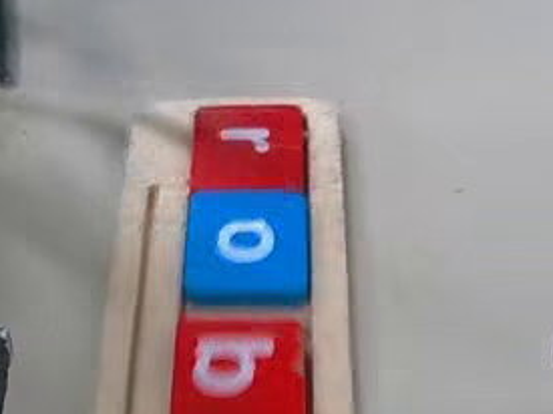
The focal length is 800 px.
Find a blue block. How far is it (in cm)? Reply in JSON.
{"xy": [248, 238], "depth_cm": 20.5}
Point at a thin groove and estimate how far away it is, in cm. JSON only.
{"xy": [153, 191], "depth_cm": 22.8}
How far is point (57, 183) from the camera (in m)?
0.23
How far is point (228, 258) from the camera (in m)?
0.20
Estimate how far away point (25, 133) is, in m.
0.24
